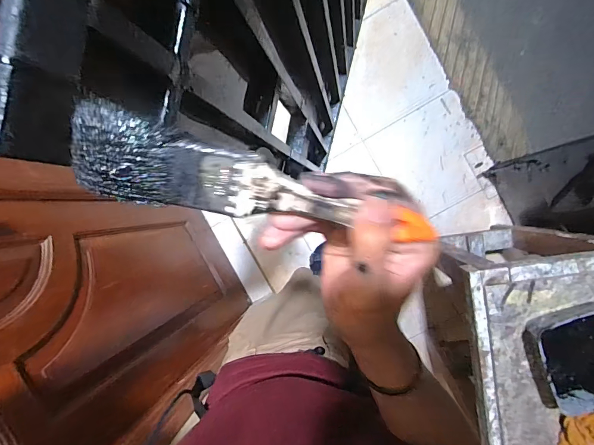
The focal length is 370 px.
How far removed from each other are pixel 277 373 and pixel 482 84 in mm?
1458

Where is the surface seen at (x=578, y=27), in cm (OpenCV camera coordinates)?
(102.7, -70.8, 129.9)

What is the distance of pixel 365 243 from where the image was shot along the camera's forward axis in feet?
0.622

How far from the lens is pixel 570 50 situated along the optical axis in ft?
4.459

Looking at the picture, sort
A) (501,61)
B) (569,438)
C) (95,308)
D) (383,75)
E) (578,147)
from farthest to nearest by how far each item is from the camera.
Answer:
(501,61) → (383,75) → (578,147) → (95,308) → (569,438)

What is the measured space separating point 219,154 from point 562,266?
68.8cm

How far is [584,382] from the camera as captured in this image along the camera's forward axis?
59.3 cm

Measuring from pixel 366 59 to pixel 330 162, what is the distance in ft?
1.396

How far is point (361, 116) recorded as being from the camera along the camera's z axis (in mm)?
1487

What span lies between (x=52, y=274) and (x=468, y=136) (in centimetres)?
140.9

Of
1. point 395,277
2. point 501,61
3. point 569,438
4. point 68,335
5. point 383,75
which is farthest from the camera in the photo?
point 501,61

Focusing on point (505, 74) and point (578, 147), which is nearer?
point (578, 147)

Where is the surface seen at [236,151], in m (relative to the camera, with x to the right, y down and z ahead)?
(-0.028, -0.033, 0.176)

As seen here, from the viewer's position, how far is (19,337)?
61.4 cm

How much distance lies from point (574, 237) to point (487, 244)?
366 mm

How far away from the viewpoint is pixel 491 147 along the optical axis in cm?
141.9

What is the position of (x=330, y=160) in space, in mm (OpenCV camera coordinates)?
(142, -252, 1518)

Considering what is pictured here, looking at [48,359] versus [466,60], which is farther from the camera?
[466,60]

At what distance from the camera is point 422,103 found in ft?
4.742

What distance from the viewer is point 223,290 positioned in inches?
54.36

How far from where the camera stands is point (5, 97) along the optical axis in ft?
0.553

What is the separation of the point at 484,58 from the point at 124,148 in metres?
1.680

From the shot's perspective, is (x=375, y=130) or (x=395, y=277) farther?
(x=375, y=130)
